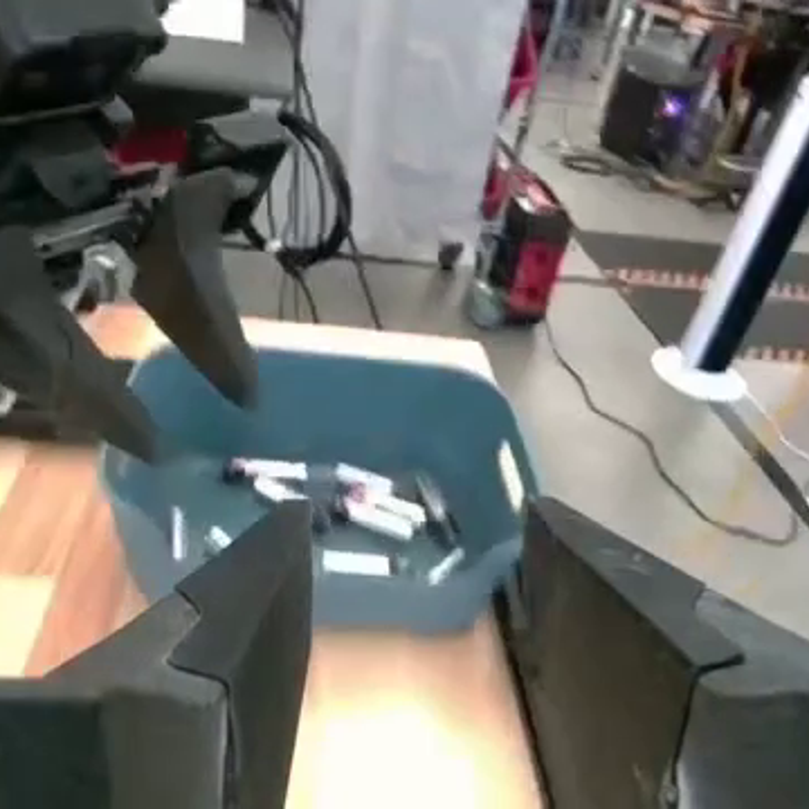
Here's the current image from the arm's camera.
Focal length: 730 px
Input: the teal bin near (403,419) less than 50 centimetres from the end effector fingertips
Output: yes
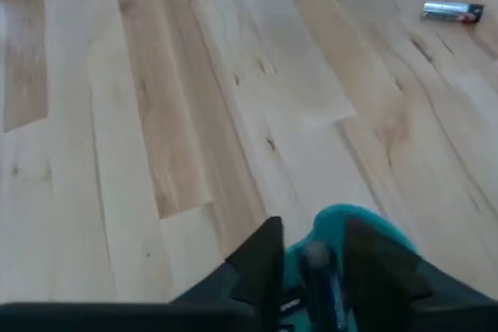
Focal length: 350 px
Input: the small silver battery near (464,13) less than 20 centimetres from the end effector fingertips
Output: no
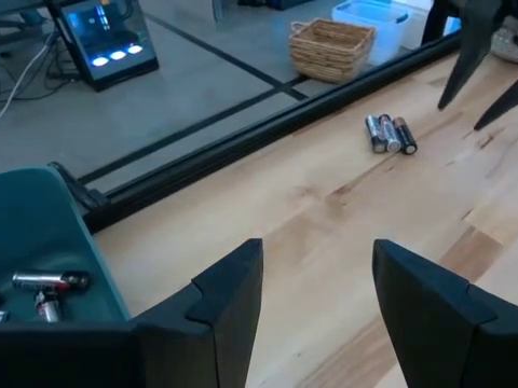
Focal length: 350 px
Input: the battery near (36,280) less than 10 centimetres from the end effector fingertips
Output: no
